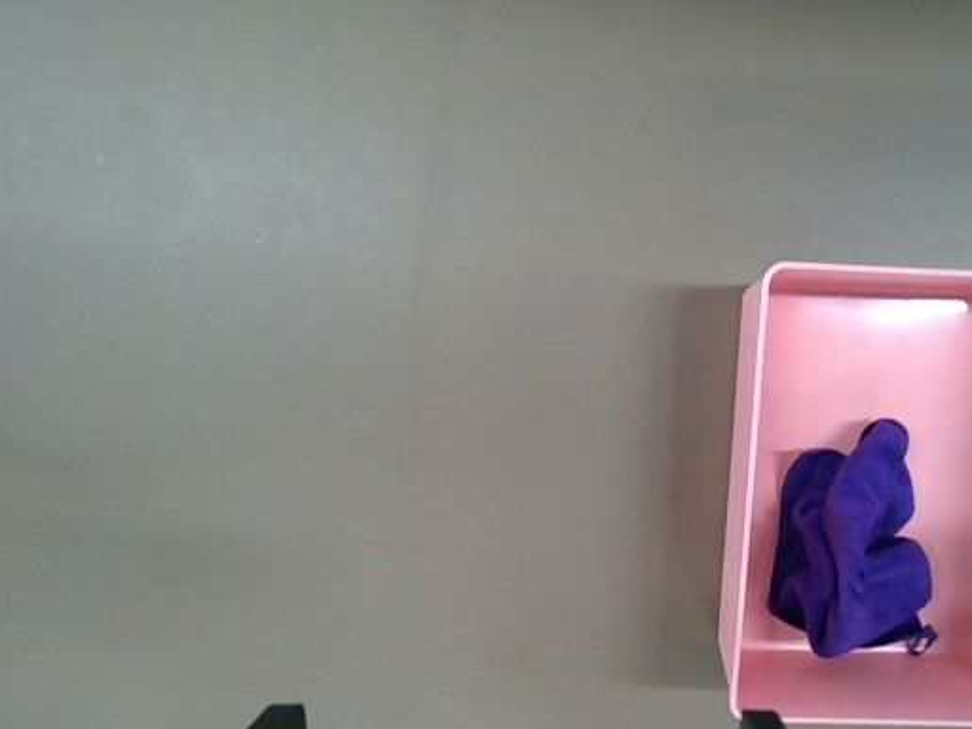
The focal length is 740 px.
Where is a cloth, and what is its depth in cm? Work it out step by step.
Position in the image: (849, 549)
Endpoints: (839, 452), (854, 651)
Size in the image = sqrt((854 - 839)**2 + (651 - 452)**2) = 200 px
True size ~ 15.3 cm
Distance from the camera = focal length * true size / size in the image = 740 * 15.3 / 200 = 56.6 cm
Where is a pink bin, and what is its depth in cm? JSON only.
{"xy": [737, 494], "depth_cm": 55.4}
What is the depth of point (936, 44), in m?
0.537
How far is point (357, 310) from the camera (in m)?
0.571
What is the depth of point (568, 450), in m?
0.591
